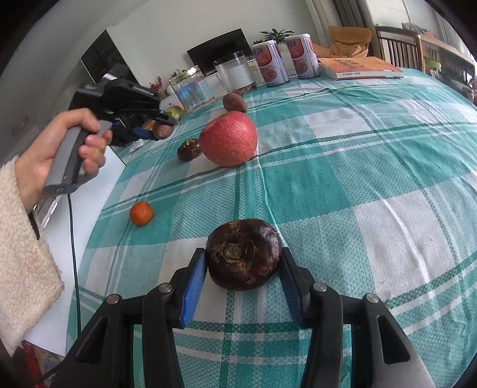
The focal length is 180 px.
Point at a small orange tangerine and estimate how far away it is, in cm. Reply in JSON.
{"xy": [141, 212], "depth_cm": 19.9}
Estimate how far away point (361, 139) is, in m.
0.163
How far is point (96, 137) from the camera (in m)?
0.156
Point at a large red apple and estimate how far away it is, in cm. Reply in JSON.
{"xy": [229, 138], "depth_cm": 17.6}
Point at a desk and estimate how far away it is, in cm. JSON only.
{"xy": [372, 167], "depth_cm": 13.7}
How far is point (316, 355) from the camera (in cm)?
4.0
